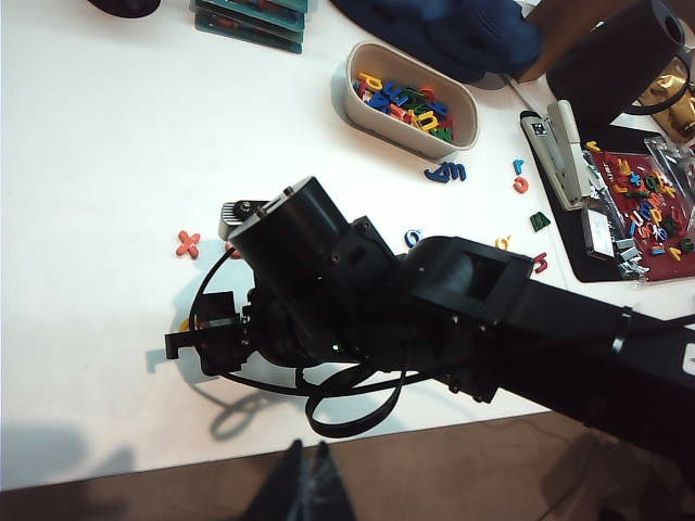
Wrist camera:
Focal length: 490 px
**depth of the surface at column 426, row 372
I need it in cm. Tell me briefly.**
About 25.2 cm from the camera.

**Is the surface at column 328, row 409 less than 30 cm out from the lens?**
nope

**Does the surface at column 161, row 275 sit beyond the 67 cm mark from the camera?**
nope

